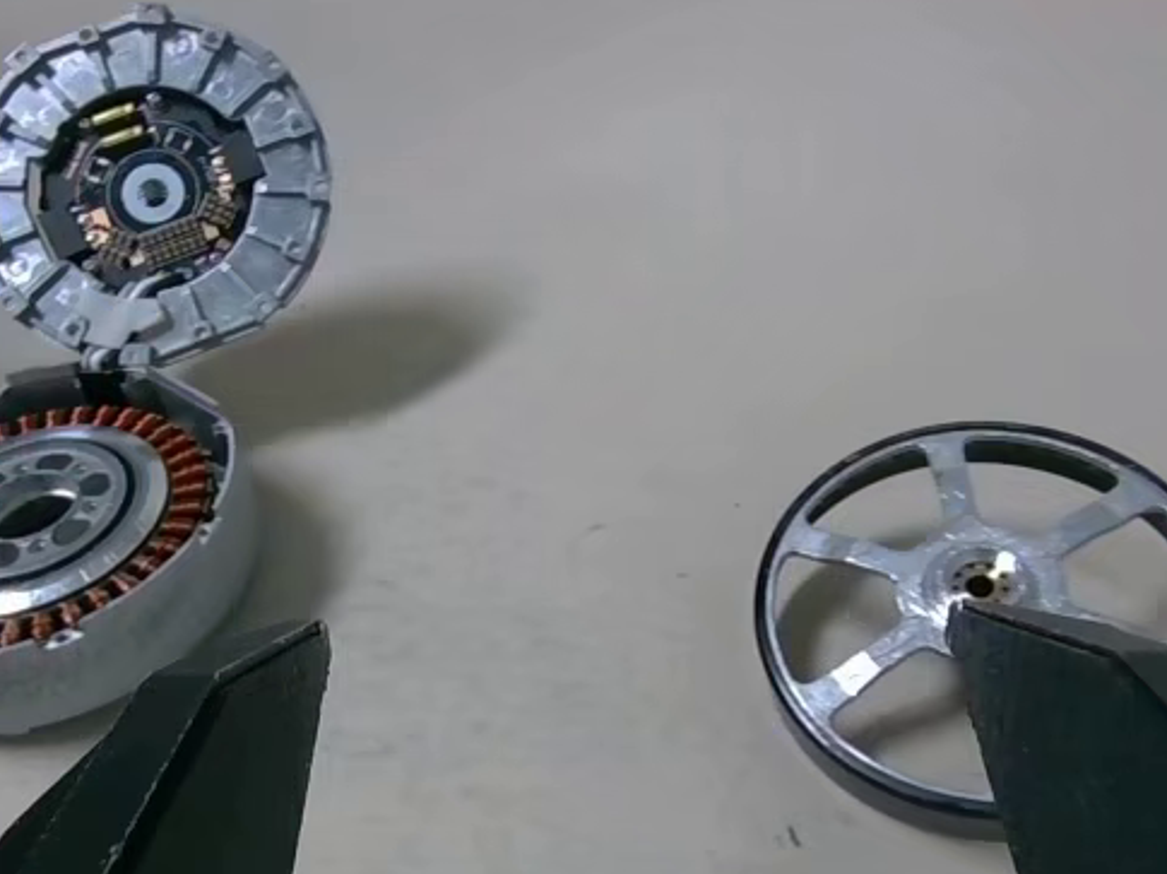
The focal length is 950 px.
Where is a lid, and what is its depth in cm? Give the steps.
Location: (143, 181)
Endpoints: (87, 26), (202, 351)
Span in the image = sqrt((202 - 87)^2 + (351 - 26)^2) = 345 px
Physical span: about 8.3 cm
Depth = focal length * physical span / span in the image = 950 * 8.3 / 345 = 22.9 cm
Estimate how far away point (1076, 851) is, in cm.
8.1
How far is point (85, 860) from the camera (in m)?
0.06
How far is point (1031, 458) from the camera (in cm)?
18.7
